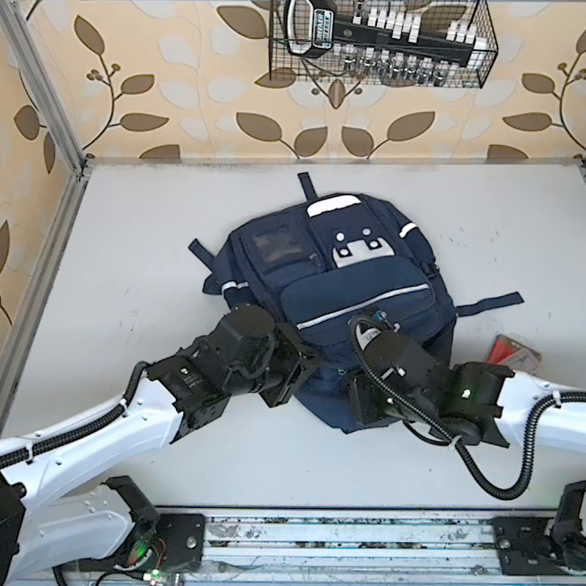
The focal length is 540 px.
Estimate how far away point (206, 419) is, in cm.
61.4
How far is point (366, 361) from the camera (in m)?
0.607
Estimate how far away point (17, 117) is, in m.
1.046
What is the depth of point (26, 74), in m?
1.060
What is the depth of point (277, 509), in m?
0.792
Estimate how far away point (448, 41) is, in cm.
84.1
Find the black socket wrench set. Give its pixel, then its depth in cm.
(378, 43), 87.3 cm
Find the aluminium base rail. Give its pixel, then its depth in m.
(430, 546), 0.760 m
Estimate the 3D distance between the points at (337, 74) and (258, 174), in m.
0.280
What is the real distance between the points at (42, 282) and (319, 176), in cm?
61.6
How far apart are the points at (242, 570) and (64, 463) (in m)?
0.396
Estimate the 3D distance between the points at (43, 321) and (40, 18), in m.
0.561
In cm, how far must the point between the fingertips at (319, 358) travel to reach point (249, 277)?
21.9
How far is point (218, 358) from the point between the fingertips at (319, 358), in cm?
22.4
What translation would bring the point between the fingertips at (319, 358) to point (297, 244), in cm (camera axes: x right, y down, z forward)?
-3.6, -16.1, 20.9
